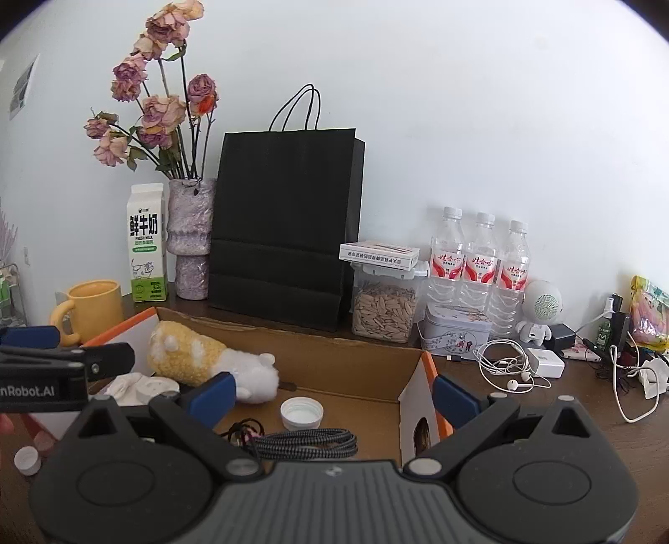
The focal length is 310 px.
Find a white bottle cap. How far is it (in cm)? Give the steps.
Location: (301, 414)
Opposite edges: (280, 415), (324, 411)
Apparent span = √((324 − 280)² + (415 − 411)²) = 44 px
Actual span ≈ 4.1 cm
Depth = focal length × actual span ÷ apparent span = 310 × 4.1 ÷ 44 = 28.9 cm
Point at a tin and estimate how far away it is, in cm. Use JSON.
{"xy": [455, 330], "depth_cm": 44.4}
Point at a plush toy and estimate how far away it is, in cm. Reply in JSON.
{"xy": [201, 359], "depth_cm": 27.0}
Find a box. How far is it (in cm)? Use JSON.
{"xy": [334, 355], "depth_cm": 32.2}
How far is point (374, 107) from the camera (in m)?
0.493
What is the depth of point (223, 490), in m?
0.047
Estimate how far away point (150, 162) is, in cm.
63.0
